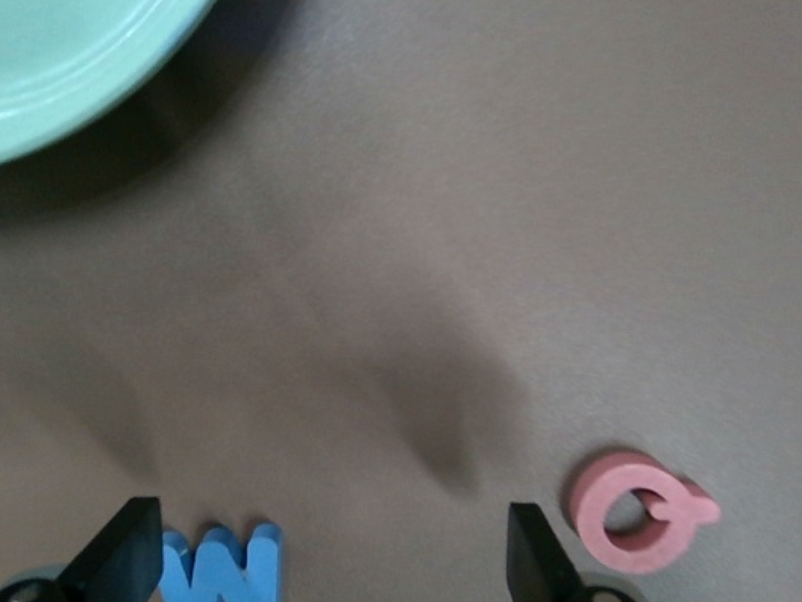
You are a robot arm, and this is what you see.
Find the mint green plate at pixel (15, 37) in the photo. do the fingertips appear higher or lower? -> lower
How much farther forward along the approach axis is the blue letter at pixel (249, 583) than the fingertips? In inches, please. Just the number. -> 0.2
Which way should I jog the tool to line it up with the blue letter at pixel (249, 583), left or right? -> left
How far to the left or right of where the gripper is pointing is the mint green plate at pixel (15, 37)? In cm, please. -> 8.3 left
